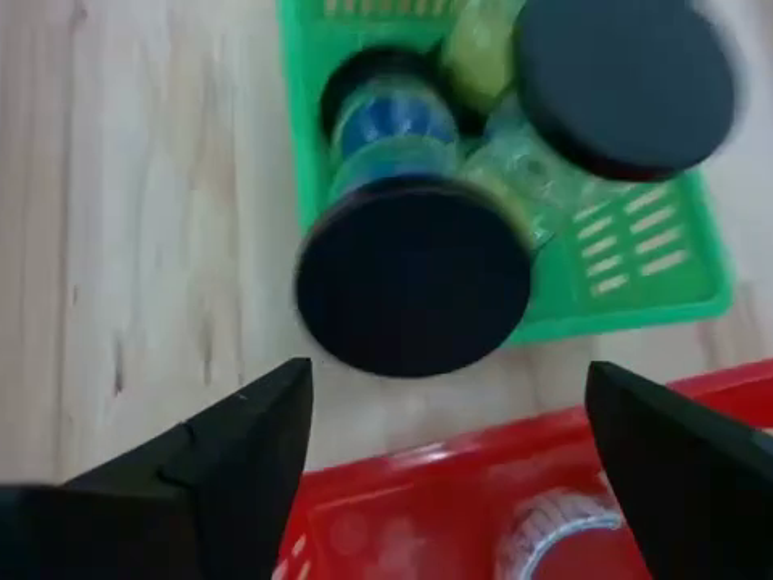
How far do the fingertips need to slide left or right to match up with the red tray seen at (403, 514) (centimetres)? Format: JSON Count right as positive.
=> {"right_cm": -1.0}
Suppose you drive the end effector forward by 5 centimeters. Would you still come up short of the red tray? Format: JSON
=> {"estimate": false}
